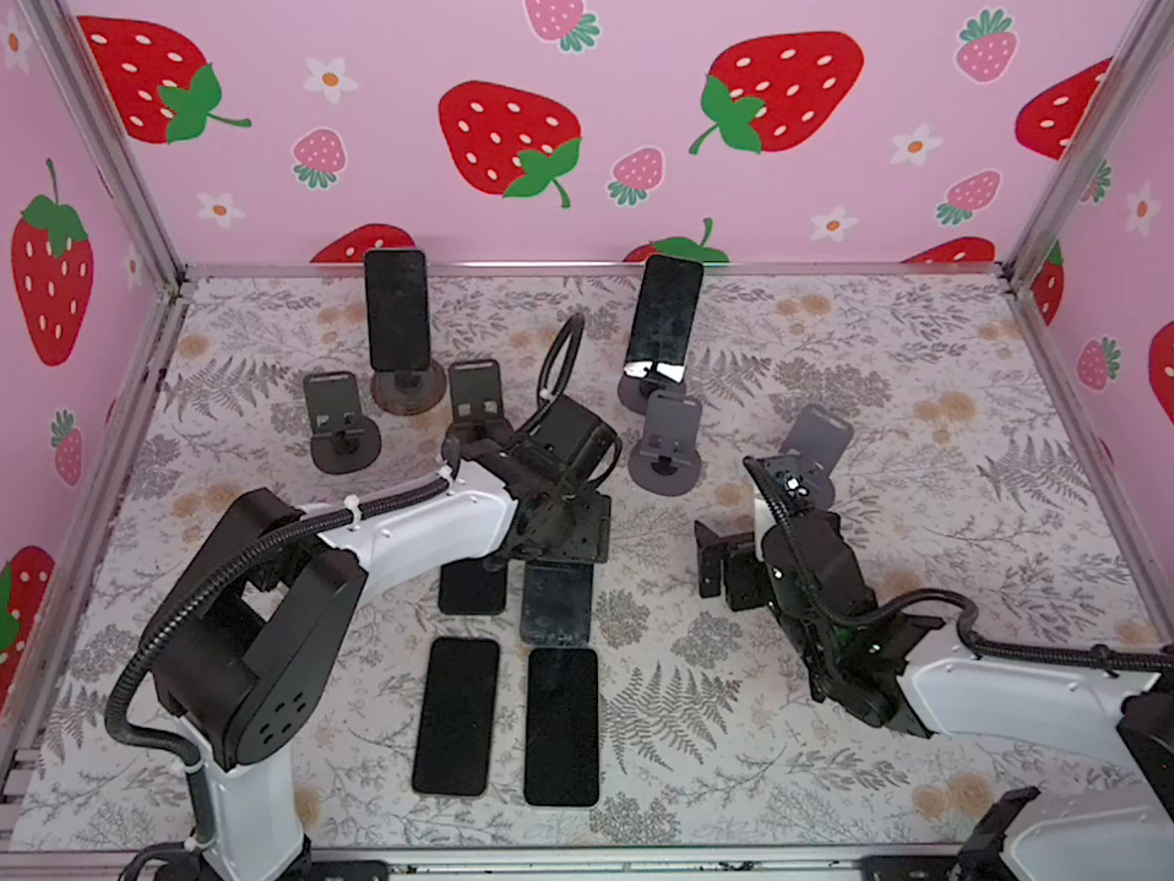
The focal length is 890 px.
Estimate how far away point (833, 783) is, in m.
0.819
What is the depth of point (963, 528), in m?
0.986
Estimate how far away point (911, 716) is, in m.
0.636
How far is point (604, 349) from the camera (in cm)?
115.1
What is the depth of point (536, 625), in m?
0.895
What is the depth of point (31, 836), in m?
0.796
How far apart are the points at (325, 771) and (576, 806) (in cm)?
23.5
